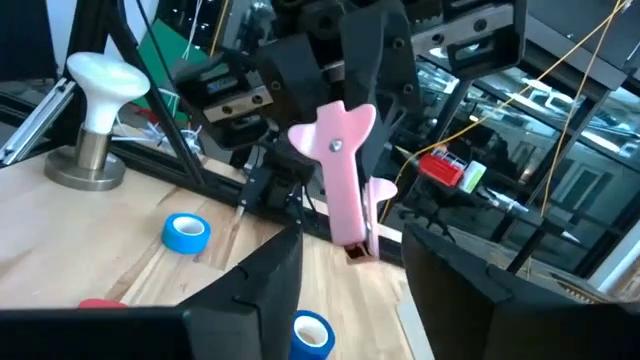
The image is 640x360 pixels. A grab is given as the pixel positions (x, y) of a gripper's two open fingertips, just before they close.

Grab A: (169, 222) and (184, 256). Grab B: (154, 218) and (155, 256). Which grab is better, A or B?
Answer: A

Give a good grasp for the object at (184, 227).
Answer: [[157, 223], [214, 250]]

